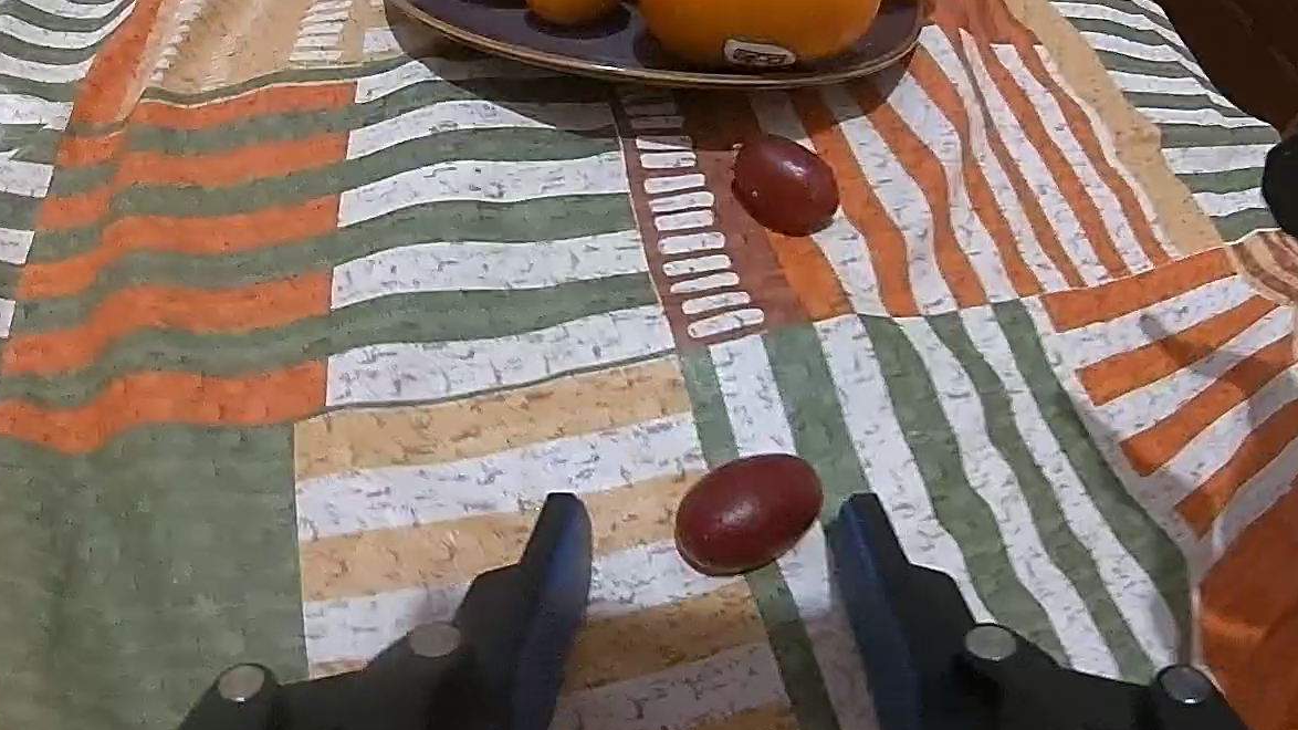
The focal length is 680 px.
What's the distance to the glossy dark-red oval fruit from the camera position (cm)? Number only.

11.7

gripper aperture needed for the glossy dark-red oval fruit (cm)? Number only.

2.9

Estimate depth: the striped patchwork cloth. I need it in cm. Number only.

15.2

